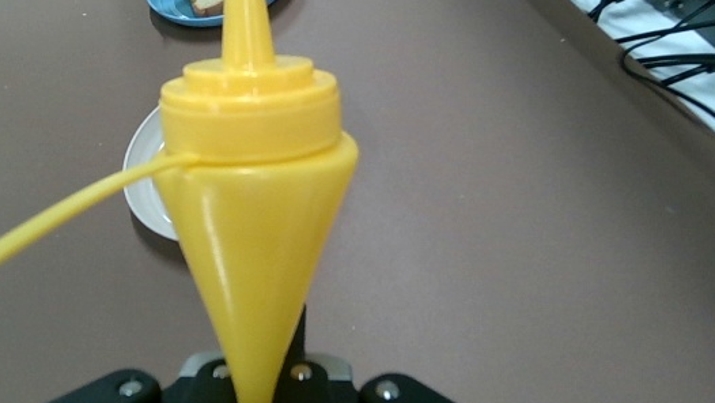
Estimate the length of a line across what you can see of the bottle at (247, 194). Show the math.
Actual size ~ 3.9 cm
Endpoints: (171, 218), (357, 160)
Size in pixels = sqrt((357 - 171)**2 + (218 - 160)**2) = 195 px
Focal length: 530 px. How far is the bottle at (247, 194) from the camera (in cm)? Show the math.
Distance from the camera = focal length * actual size / size in pixels = 530 * 3.9 / 195 = 10.6 cm
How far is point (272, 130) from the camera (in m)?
0.098
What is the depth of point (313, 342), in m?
0.389
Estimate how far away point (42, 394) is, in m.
0.395
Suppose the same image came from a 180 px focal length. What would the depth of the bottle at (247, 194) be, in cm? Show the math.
Distance from the camera = focal length * actual size / size in pixels = 180 * 3.9 / 195 = 3.6 cm
